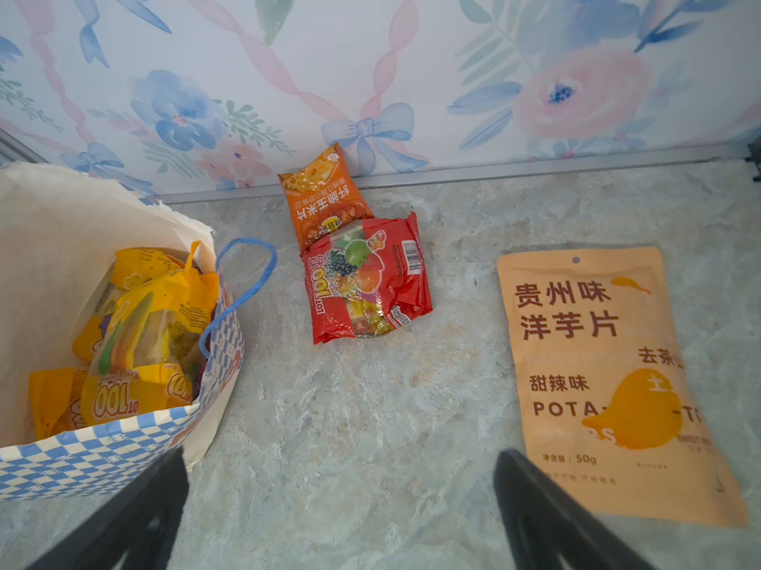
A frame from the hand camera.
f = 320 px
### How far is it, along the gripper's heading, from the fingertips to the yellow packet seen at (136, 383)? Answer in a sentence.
The approach-axis offset between the TCP and the yellow packet seen at (136, 383) is 16.5 centimetres.

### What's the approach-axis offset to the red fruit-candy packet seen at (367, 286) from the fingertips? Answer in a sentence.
Looking down the gripper's axis, the fingertips are behind the red fruit-candy packet seen at (367, 286) by 30.9 centimetres.

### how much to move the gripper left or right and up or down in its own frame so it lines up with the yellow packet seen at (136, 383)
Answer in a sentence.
In the gripper frame, pointing the fingers straight at the yellow packet seen at (136, 383) calls for a shift of 19.8 centimetres left and 12.2 centimetres down.

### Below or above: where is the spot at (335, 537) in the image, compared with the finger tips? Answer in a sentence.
The spot at (335, 537) appears below the finger tips in the image.

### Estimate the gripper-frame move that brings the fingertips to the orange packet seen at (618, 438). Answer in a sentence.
The TCP reaches the orange packet seen at (618, 438) after a tool-frame translation of 25.1 centimetres right, 16.2 centimetres down and 14.5 centimetres forward.

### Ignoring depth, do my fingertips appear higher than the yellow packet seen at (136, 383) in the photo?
No.

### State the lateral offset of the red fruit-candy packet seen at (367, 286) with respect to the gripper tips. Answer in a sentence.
The lateral move that lines the hand up with the red fruit-candy packet seen at (367, 286) is 2.4 centimetres right.

